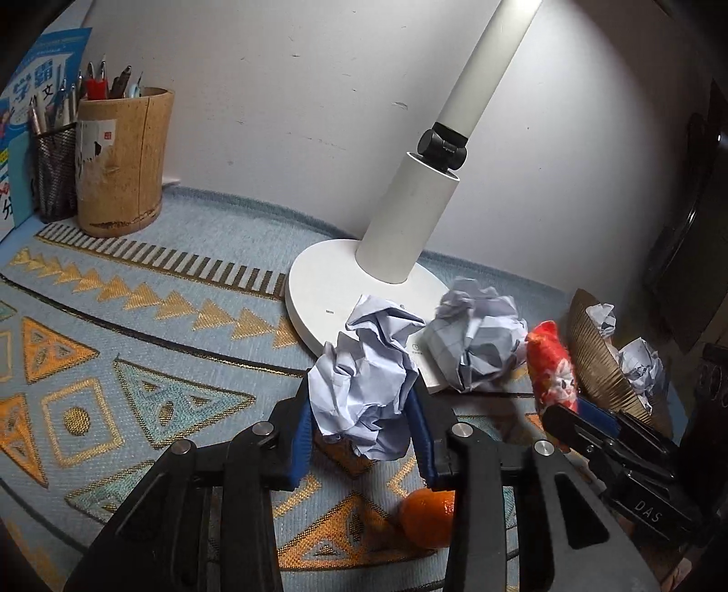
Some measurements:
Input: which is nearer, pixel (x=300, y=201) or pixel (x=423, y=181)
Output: pixel (x=423, y=181)
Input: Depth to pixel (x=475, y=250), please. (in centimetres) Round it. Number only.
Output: 31
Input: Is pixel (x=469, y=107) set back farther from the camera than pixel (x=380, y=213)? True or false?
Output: False.
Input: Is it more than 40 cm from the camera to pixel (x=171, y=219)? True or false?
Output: False.
